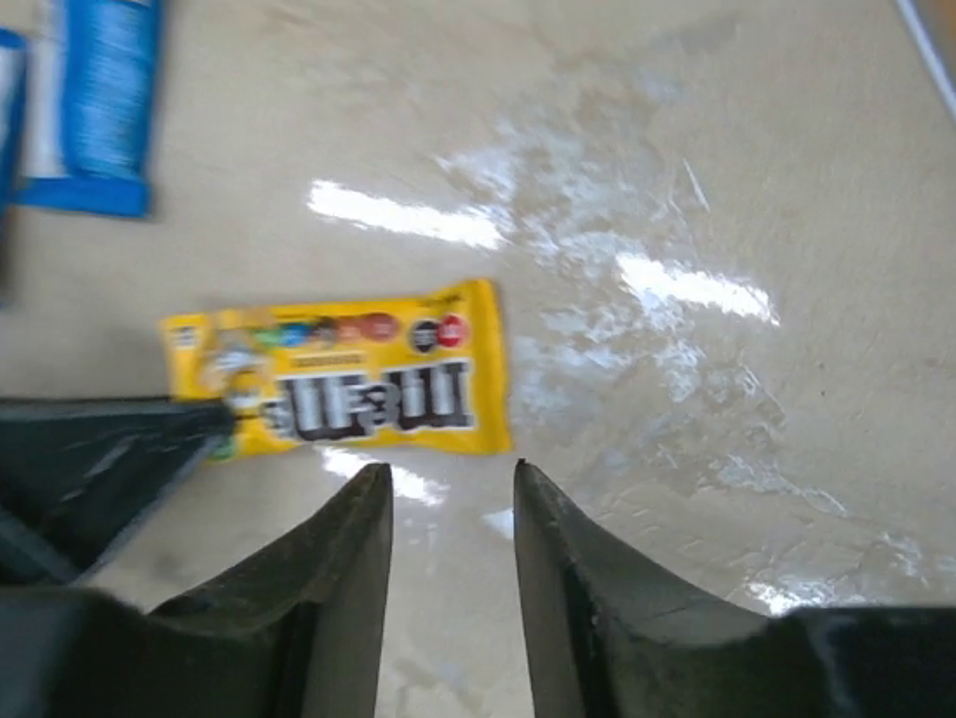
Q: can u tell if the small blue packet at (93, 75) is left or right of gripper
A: left
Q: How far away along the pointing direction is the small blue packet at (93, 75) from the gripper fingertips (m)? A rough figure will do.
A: 0.20 m
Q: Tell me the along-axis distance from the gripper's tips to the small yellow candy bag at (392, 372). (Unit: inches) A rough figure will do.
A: 3 in
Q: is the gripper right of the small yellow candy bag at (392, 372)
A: yes
